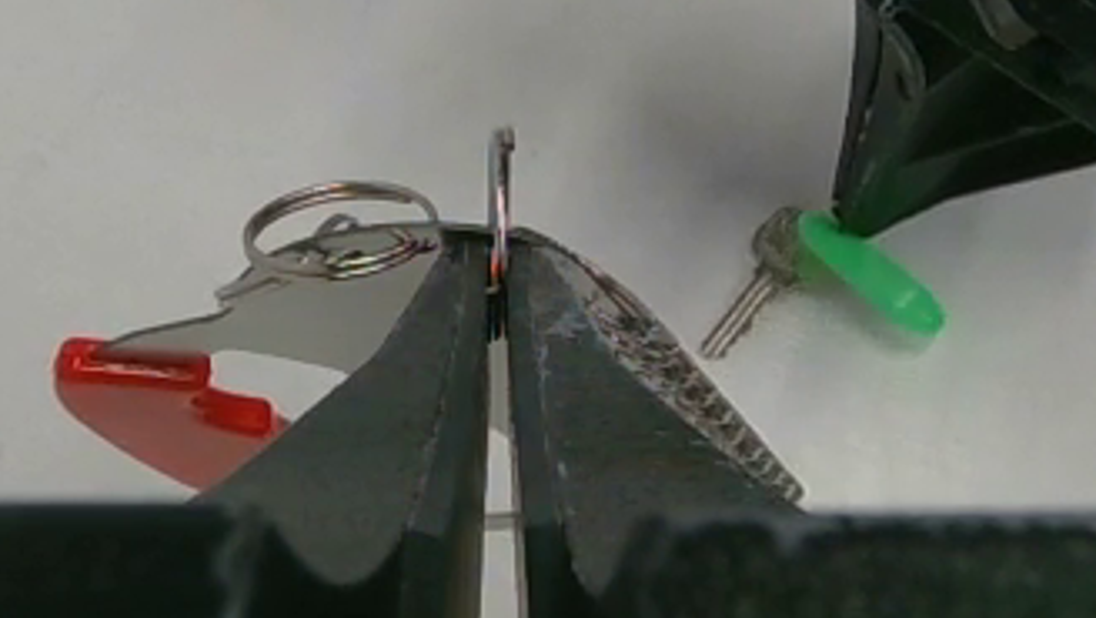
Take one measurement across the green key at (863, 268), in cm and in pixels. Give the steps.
Real size ≈ 4.7 cm
Edge pixels: (799, 220), (940, 326)
Size in pixels = √((940 - 799)² + (326 - 220)²) = 176 px
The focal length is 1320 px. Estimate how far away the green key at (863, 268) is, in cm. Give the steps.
Depth = focal length × real size / size in pixels = 1320 × 4.7 / 176 = 35.2 cm
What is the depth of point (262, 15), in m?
0.43
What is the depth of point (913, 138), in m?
0.33
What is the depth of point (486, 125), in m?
0.41
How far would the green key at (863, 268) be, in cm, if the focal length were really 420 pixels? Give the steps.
Depth = focal length × real size / size in pixels = 420 × 4.7 / 176 = 11.2 cm
